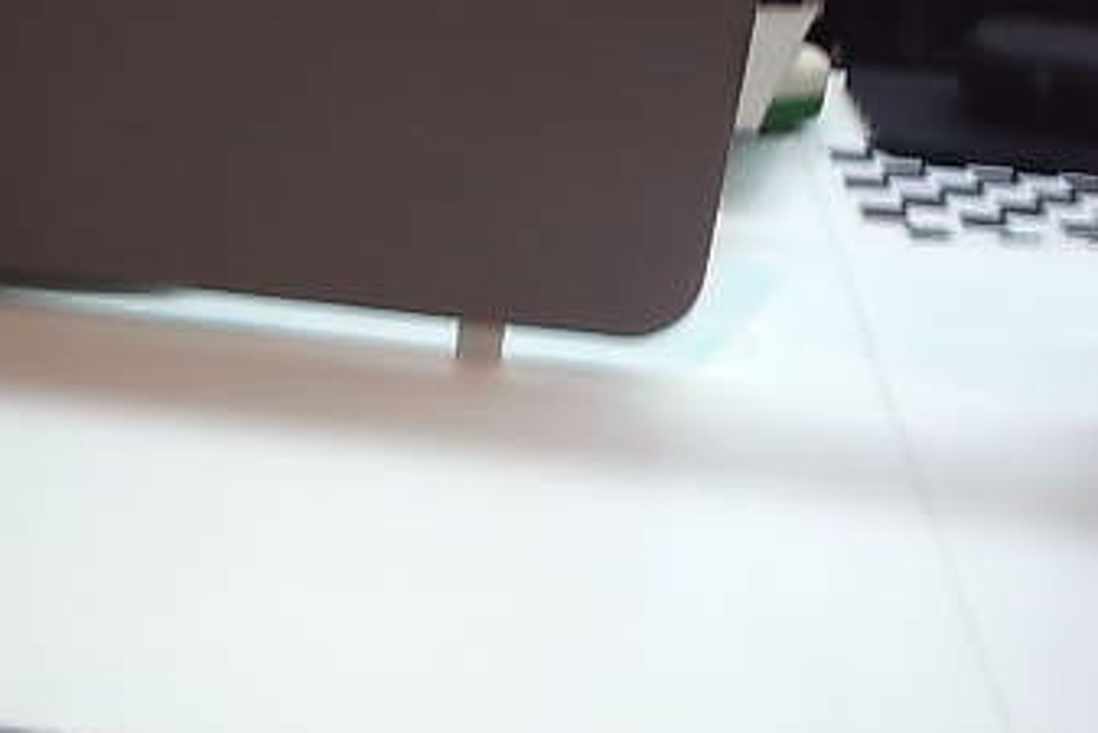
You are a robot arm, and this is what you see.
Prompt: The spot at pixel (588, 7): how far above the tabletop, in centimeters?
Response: 17.6 centimeters

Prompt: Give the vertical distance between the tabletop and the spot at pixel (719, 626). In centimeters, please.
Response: 0.0 centimeters

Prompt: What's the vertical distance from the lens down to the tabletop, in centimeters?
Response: 29.5 centimeters

